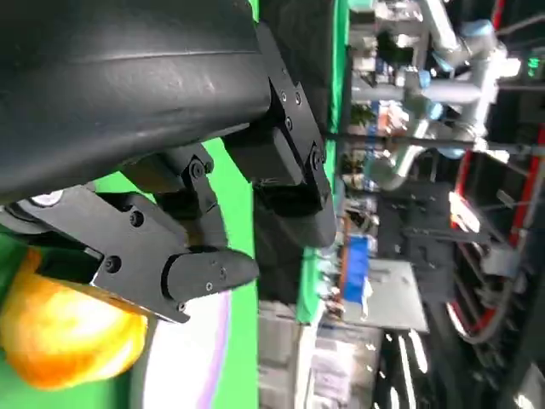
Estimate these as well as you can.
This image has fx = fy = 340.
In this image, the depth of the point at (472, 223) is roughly 5.33 metres.
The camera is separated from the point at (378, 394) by 5.76 metres.
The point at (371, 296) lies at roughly 1.58 metres from the camera.
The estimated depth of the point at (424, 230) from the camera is 2.41 metres.
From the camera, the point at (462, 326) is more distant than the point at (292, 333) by 3.57 metres.
